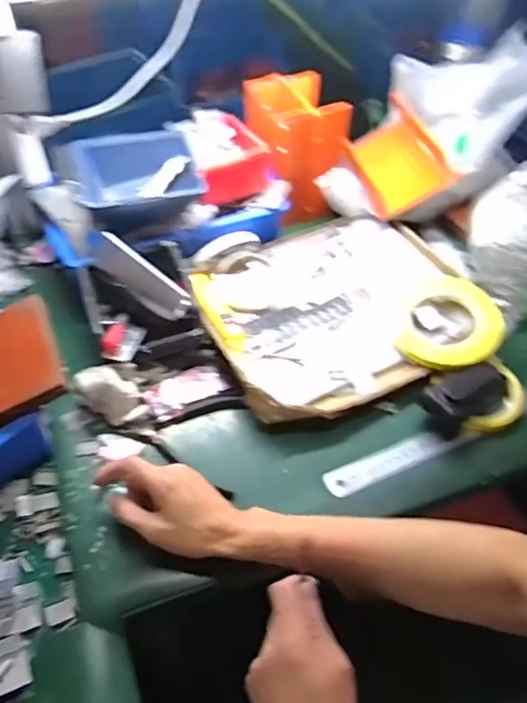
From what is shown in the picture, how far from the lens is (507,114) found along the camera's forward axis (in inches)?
30.35

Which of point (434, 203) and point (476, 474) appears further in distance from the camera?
point (434, 203)

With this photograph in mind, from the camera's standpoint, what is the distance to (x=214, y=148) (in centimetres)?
79.3

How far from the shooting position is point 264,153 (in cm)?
71.2

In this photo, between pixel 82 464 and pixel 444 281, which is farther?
pixel 444 281

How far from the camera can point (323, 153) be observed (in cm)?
77.6

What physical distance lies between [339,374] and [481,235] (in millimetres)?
256

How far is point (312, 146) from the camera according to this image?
0.76 m

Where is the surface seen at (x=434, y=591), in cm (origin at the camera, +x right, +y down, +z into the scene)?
(13.4, 18.8, 45.7)

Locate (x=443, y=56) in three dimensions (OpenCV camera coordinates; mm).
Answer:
(247, -407, 833)

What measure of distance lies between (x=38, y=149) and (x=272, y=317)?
0.37m

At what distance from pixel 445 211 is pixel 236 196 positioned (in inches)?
11.98

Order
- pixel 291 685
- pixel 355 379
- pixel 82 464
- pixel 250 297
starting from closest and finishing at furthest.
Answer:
pixel 291 685 < pixel 82 464 < pixel 355 379 < pixel 250 297

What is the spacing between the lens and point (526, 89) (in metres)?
0.76

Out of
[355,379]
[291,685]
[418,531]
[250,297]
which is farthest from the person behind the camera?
[250,297]

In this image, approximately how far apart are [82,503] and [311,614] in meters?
0.26

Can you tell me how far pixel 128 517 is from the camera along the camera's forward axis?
0.51 meters

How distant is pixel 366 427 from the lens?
2.100 feet

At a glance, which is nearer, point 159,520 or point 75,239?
point 159,520

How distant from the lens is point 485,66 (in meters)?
0.78

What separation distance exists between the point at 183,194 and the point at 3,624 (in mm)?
480

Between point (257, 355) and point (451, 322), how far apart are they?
0.755ft

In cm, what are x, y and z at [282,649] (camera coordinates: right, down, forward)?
(1.3, 21.6, 41.4)
